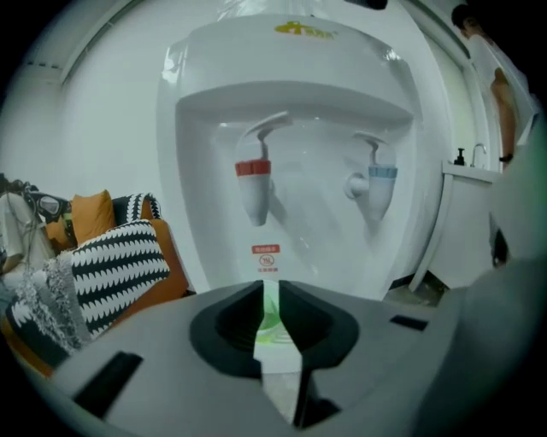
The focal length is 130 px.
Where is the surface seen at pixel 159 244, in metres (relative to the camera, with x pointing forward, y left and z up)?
(0.387, 0.428, -0.099)

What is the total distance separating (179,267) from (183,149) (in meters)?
0.63

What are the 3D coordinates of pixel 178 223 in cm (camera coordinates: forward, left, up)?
(11.1, 9.5, -0.5)

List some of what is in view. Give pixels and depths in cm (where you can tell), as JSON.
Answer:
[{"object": "red tap", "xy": [254, 183], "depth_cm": 8.8}, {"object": "blue tap", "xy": [380, 183], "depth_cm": 8.8}, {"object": "green cup", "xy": [268, 317]}]

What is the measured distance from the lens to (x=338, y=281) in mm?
176

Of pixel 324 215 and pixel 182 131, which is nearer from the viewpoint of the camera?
pixel 182 131

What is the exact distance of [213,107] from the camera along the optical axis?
92 millimetres

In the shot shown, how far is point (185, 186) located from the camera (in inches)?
4.06

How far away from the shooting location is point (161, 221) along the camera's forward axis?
0.44 m

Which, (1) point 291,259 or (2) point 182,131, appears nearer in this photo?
(2) point 182,131

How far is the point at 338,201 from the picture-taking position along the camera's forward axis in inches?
5.53

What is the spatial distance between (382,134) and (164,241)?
680mm

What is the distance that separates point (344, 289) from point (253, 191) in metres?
0.21

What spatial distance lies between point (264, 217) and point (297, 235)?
0.06 metres

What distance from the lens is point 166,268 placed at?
0.36 meters

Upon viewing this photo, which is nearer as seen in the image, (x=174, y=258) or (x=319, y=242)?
(x=319, y=242)

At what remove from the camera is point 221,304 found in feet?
0.21

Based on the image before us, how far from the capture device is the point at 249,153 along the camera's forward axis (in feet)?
0.26
